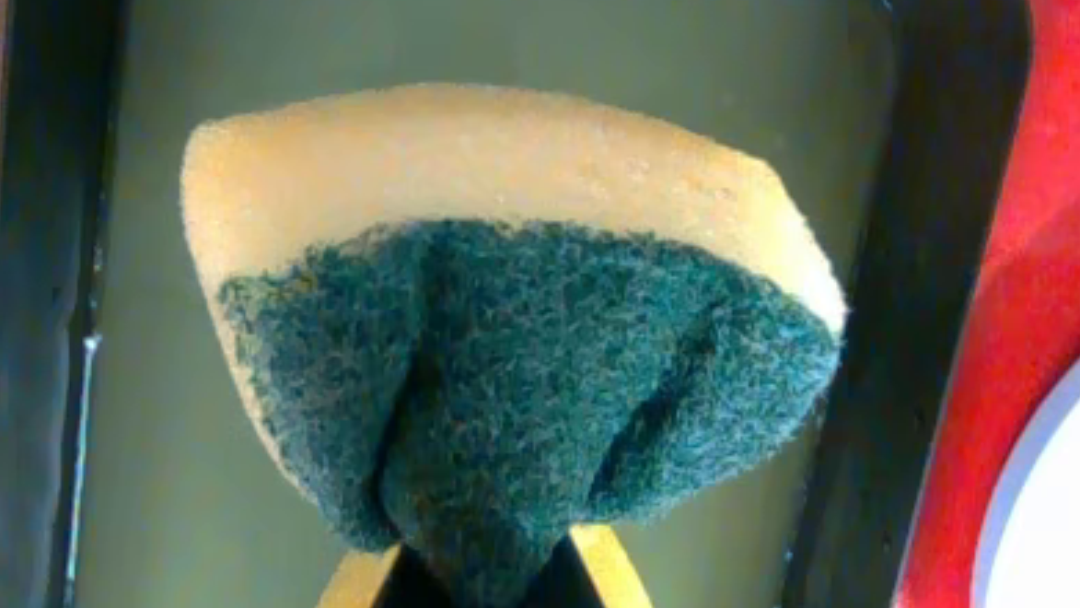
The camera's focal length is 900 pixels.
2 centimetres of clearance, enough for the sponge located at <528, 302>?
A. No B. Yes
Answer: A.
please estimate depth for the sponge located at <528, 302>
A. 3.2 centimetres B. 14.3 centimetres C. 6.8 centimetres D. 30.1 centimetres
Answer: C.
